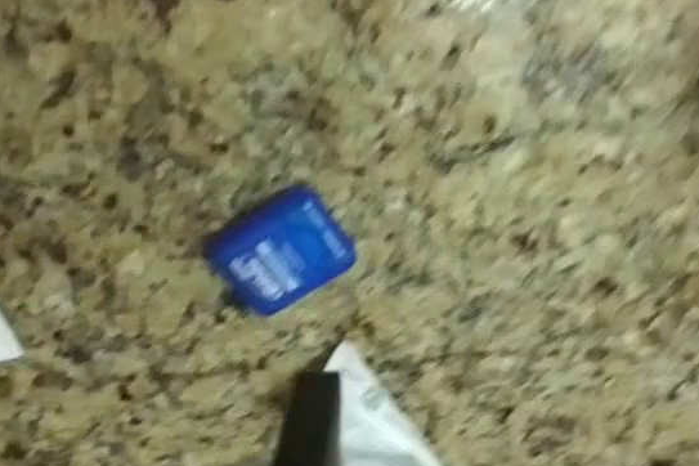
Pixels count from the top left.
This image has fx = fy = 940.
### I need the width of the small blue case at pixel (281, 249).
Around 5.2 cm.

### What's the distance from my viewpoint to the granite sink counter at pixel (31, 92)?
Around 35.0 cm.

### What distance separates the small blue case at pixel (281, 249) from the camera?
Around 38.0 cm.

